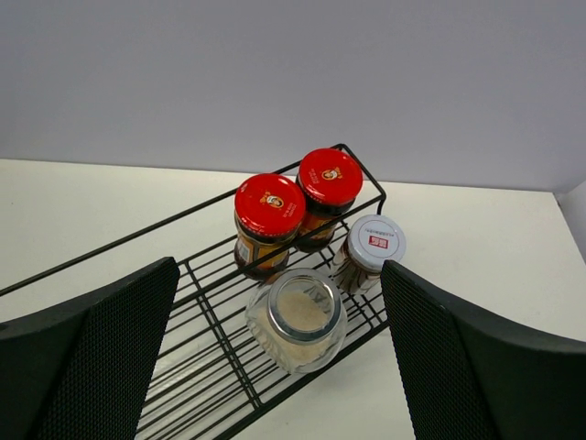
1. Not the pixel distance, the real one: how far is the red-lidded jars located at 269,206 from the point at 113,296? Answer in cm. A rough figure will do. Leave out the unit.
23
2. From where this photo was taken, how far away is the point at 343,284? Answer in cm. A rough figure will do. Leave out the unit.
43
3. How far apart, point to point, are the point at 343,284 and the point at 103,405? Answer in cm. A rough figure will do. Leave out the unit.
36
4. Which one is more in the foreground, the point at 353,305 or the red-lidded jars located at 269,206?
red-lidded jars located at 269,206
